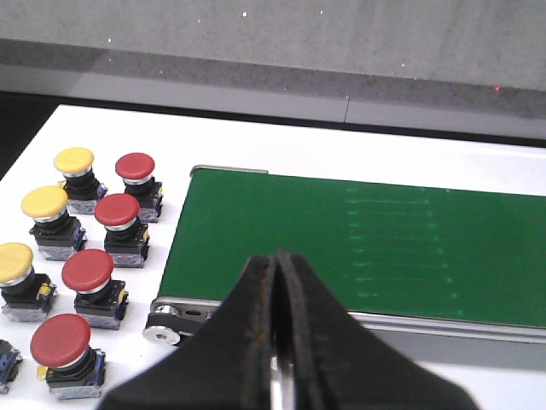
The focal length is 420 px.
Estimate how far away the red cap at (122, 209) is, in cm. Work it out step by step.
Actual size ≈ 3.8 cm
Endpoints: (95, 209), (139, 209)
Size in the image = 139 - 95 = 44 px
Depth = focal length · actual size / size in the image = 420 · 3.8 / 44 = 36.3 cm
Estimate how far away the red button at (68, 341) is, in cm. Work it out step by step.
Actual size ≈ 3.9 cm
Endpoints: (31, 341), (89, 341)
Size in the image = 89 - 31 = 58 px
Depth = focal length · actual size / size in the image = 420 · 3.9 / 58 = 28.2 cm
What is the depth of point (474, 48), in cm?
60.3
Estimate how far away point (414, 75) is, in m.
0.56
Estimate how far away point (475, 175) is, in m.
0.56
